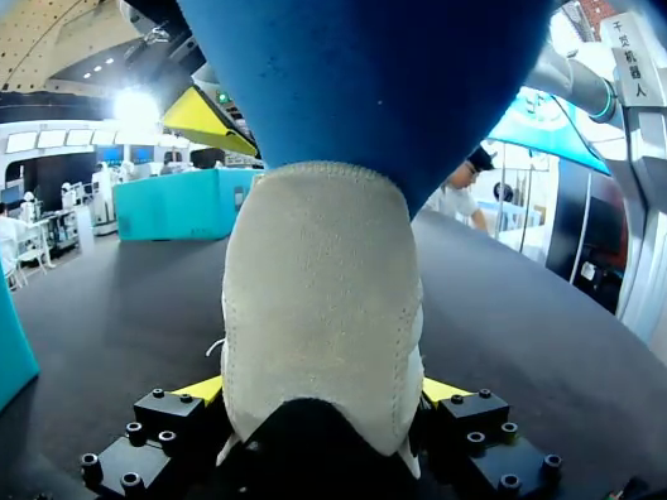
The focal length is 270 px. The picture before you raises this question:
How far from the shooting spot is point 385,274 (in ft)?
0.22

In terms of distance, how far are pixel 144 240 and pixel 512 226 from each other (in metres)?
2.77

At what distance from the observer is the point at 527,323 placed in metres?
0.22

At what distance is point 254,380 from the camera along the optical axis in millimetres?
64

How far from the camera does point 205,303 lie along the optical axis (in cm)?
24.2

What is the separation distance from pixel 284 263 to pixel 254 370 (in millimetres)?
31

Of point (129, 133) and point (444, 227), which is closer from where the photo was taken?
point (444, 227)

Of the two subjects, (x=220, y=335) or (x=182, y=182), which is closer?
(x=220, y=335)

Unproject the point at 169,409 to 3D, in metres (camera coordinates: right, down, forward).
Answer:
(-0.049, 0.046, 0.058)

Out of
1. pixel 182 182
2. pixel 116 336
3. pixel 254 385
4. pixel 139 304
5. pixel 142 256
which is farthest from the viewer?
pixel 182 182

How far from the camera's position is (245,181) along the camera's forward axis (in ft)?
1.95

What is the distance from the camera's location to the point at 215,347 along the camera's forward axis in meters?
0.18

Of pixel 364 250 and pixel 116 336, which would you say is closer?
pixel 364 250

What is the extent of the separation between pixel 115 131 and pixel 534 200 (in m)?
7.67

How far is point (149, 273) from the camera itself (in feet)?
1.02

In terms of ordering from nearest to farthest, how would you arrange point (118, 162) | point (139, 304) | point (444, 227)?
point (139, 304) < point (444, 227) < point (118, 162)

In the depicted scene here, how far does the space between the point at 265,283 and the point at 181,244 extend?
1.569 feet

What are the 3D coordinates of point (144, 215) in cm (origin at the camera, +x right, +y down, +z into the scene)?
(-41.1, -8.7, 47.7)

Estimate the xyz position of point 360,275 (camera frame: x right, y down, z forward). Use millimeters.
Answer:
(7, 6, 66)

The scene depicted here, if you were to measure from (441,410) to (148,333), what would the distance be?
22.3 centimetres

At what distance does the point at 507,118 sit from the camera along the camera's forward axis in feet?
3.69

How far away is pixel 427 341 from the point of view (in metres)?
0.20

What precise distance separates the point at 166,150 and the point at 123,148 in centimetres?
107.8
